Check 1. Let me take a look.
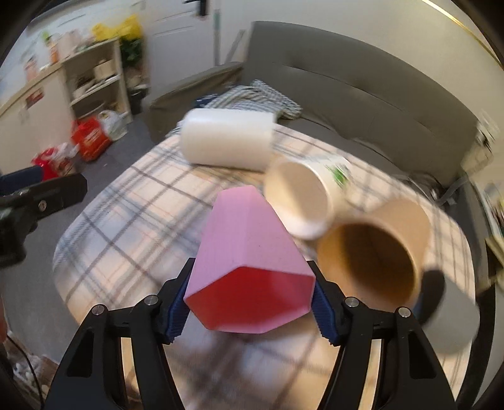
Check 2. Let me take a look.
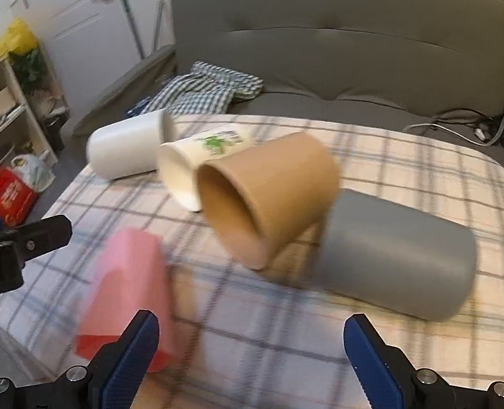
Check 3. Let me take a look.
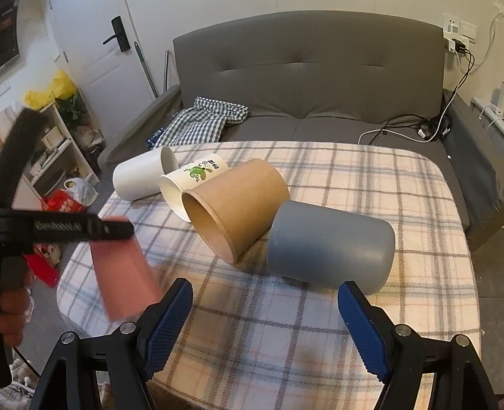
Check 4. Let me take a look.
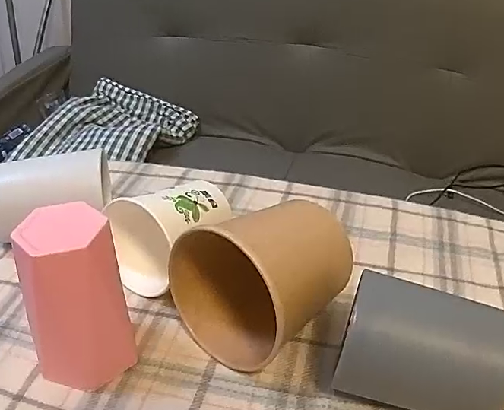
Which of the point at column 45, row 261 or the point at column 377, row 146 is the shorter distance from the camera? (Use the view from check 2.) The point at column 45, row 261.
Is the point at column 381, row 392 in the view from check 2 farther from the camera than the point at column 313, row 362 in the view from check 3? Nope.
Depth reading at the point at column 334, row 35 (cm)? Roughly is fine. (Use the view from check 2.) 74cm.
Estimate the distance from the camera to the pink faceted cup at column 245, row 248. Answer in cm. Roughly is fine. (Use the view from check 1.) 8cm.
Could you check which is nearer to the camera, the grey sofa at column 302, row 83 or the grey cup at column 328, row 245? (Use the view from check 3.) The grey cup.
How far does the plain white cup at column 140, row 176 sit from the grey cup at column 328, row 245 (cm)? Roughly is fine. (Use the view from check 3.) 28cm.
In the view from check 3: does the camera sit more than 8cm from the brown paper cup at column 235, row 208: Yep.
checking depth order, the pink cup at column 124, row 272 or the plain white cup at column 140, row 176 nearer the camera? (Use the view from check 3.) The pink cup.
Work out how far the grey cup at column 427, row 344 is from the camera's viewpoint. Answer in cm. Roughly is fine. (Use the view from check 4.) 22cm.
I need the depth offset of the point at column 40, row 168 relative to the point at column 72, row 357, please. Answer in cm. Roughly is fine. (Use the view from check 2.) 112cm.
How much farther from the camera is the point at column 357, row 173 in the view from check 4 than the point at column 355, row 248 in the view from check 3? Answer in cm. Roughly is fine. 77cm.
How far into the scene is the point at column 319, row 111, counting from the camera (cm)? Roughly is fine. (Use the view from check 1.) 72cm.
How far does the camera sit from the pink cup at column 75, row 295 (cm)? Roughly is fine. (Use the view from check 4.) 22cm.
